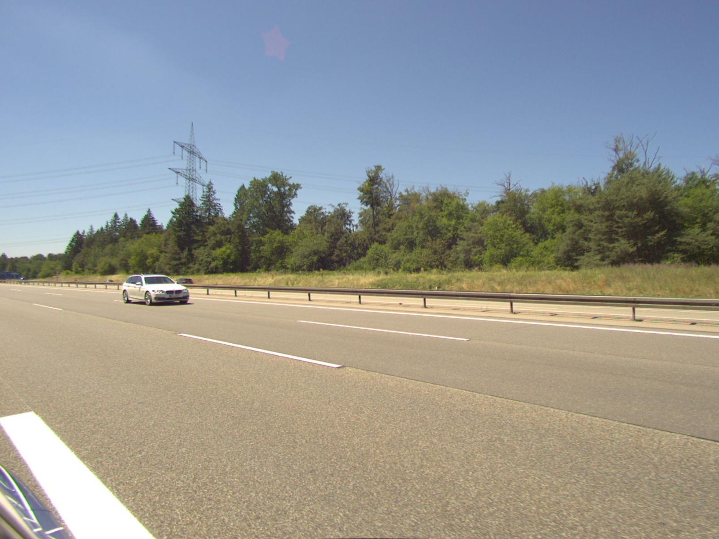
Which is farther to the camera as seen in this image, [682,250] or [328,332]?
[682,250]

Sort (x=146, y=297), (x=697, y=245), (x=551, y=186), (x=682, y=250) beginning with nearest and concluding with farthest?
(x=146, y=297) → (x=697, y=245) → (x=682, y=250) → (x=551, y=186)

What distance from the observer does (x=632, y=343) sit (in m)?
8.91

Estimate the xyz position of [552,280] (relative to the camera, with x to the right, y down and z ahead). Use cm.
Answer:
(1652, 95, 3772)

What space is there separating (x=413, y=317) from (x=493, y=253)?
4774 centimetres

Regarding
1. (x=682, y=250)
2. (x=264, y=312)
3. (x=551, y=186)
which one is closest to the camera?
(x=264, y=312)

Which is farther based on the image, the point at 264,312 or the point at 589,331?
the point at 264,312

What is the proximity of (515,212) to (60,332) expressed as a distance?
2884 inches

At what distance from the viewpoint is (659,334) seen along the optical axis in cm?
1021

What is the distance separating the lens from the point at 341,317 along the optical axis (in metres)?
15.3

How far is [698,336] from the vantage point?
9.85 meters

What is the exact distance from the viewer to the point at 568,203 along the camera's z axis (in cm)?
5992

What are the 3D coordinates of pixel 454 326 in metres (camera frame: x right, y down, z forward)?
(2.65, 1.54, 12.39)

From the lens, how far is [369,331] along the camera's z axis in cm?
1155

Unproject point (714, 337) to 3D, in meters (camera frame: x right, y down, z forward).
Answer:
(7.77, 1.45, 9.55)

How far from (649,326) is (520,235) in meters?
49.6

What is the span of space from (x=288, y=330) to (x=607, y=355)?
298 inches

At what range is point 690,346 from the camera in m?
8.53

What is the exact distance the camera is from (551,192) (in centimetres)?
6867

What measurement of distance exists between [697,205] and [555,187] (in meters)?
25.3

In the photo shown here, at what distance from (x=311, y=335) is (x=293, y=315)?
600 centimetres

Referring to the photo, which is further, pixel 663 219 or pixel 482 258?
pixel 482 258

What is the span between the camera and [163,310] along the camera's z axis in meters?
20.1
